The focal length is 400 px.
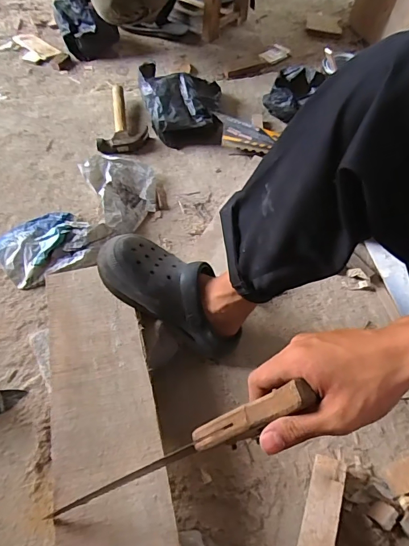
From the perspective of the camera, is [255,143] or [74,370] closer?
[74,370]

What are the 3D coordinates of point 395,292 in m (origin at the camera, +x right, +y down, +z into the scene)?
(0.381, 0.038, 0.790)

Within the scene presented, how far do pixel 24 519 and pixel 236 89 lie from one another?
107.2cm

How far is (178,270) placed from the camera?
64.3cm

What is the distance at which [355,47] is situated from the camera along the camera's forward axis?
1.364 metres

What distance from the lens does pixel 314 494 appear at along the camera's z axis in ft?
1.870

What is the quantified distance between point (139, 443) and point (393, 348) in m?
0.396

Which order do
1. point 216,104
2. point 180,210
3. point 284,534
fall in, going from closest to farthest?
point 284,534 → point 180,210 → point 216,104

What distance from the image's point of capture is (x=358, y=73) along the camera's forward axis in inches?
13.46

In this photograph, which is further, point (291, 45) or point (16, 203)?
point (291, 45)

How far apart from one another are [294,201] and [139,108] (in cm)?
77.3

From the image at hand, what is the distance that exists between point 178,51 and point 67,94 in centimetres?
39.5

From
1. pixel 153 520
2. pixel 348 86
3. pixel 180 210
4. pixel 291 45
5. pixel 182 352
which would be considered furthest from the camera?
pixel 291 45

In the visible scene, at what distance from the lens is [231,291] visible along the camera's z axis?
59.5 cm

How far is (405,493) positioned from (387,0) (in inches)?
54.65

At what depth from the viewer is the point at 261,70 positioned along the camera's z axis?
1218mm

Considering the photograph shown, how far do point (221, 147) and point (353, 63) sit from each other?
0.653 metres

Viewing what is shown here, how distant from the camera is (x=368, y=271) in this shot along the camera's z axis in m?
0.797

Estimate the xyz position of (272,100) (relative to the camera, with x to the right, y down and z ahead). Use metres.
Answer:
(0.172, -0.434, 1.001)

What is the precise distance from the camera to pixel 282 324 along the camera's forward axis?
746 mm

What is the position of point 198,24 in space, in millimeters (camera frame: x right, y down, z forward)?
(-16, -827, 1333)

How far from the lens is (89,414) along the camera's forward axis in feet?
1.878

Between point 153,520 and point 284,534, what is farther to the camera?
point 284,534
